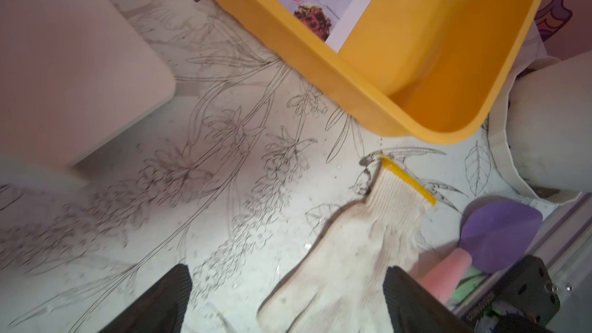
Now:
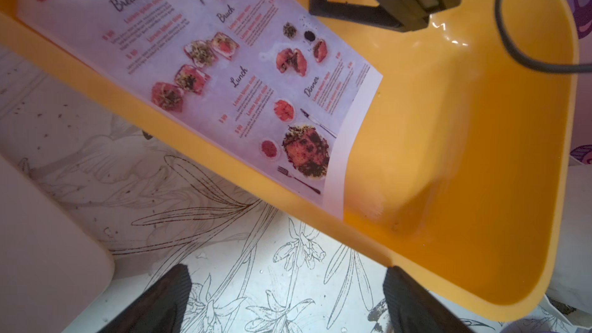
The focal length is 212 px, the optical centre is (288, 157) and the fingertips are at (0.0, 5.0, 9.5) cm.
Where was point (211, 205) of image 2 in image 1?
[241, 57]
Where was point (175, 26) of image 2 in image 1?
out of view
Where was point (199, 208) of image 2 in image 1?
[232, 58]
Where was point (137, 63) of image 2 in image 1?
out of view
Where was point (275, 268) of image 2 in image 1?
[288, 111]
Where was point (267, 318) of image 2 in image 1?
[281, 145]
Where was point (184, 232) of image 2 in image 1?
[222, 73]
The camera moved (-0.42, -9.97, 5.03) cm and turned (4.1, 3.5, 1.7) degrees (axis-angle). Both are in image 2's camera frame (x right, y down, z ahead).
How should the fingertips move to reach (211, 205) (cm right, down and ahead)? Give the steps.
Match in image 1: (241, 57)
Lens distortion: small, but non-square pixels can throw off triangulation
Estimated depth ≈ 14.3 cm
Right of the camera ≈ -5.2 cm
Down from the camera ≈ 3.0 cm
From the fingertips = (right, down, depth) − fingertips = (-5.2, 3.0, 14.3) − (0.0, 5.0, 9.5) = (-5.2, -2.0, 4.8) cm
Between the fingers? no
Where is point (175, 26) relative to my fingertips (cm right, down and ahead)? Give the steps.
Match in image 1: out of view, so can't triangulate
Estimated depth ≈ 13.7 cm
Right of the camera ≈ -7.3 cm
Down from the camera ≈ -8.0 cm
From the fingertips = (right, down, depth) − fingertips = (-7.3, -8.0, 13.7) − (0.0, 5.0, 9.5) = (-7.3, -13.0, 4.2) cm
Between the fingers? no
